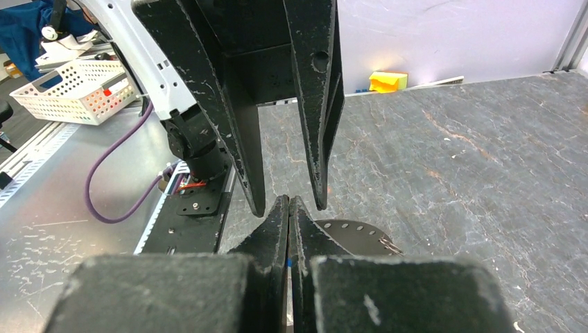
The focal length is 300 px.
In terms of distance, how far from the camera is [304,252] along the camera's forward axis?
3.13 inches

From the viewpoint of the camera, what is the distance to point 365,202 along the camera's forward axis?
1.502 ft

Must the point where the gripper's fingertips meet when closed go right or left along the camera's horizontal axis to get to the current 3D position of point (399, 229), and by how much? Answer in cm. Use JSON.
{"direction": "right", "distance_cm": 15.0}

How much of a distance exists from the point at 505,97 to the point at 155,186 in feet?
2.32

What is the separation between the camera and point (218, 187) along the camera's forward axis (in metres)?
0.52

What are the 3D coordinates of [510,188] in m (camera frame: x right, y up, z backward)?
(0.320, -0.031, -0.436)

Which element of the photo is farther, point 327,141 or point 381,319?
point 327,141

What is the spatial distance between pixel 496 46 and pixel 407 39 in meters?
0.20

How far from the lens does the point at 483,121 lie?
1.821ft

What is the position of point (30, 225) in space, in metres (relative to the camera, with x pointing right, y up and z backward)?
(-0.466, -0.104, -0.528)

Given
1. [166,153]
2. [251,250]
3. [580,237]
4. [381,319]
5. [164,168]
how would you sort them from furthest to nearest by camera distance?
[166,153], [164,168], [580,237], [251,250], [381,319]

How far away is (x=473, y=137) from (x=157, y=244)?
556 mm

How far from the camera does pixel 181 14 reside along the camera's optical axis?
12.0 cm

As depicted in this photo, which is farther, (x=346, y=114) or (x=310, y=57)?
(x=346, y=114)

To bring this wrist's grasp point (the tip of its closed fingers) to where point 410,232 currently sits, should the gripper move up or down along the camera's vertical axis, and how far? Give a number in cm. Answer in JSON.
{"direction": "down", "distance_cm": 7.2}

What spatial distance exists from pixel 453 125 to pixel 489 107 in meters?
0.09

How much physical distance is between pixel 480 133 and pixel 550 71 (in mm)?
343

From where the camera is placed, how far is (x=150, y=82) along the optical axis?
408 millimetres

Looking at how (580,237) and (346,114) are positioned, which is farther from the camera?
(346,114)

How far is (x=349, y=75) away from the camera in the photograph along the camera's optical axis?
0.74m

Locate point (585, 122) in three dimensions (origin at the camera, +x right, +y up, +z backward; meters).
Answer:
(0.502, 0.077, -0.511)

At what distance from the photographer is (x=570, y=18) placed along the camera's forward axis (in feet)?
2.05

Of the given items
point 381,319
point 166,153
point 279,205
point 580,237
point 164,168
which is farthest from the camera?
point 166,153

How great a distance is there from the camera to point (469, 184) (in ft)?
1.48

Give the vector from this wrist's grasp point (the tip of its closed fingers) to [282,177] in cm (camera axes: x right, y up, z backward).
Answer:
(-1.6, -0.1, -37.5)

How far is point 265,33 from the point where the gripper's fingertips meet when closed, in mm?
85

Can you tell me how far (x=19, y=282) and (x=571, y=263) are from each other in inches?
29.11
